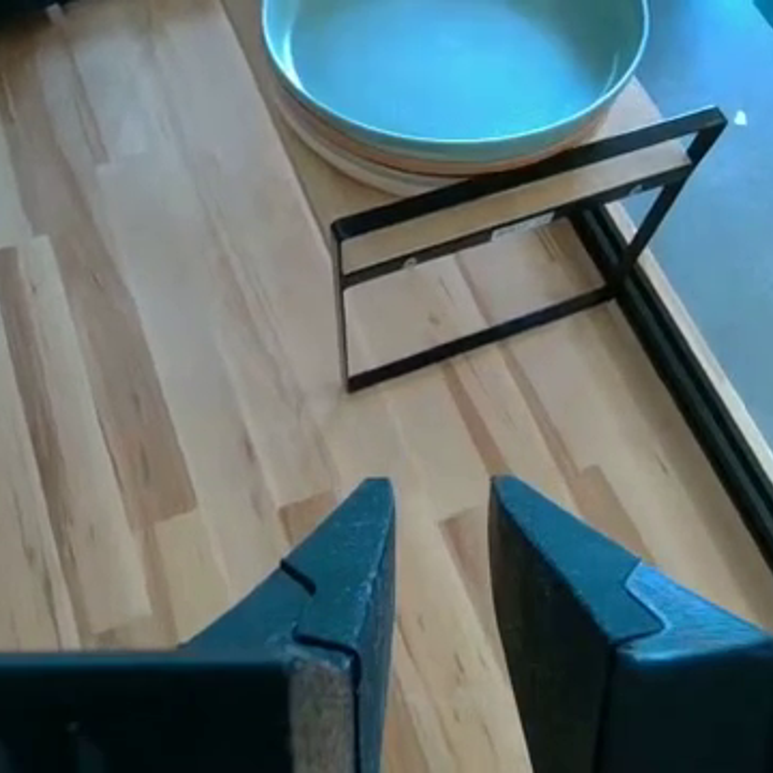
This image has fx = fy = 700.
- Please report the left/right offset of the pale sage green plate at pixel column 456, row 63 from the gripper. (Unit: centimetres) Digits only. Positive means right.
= 2.6
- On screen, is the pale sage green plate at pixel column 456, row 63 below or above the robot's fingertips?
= above
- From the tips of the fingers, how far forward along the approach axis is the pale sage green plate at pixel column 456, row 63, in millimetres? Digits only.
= 284
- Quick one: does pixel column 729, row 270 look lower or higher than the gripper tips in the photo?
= higher
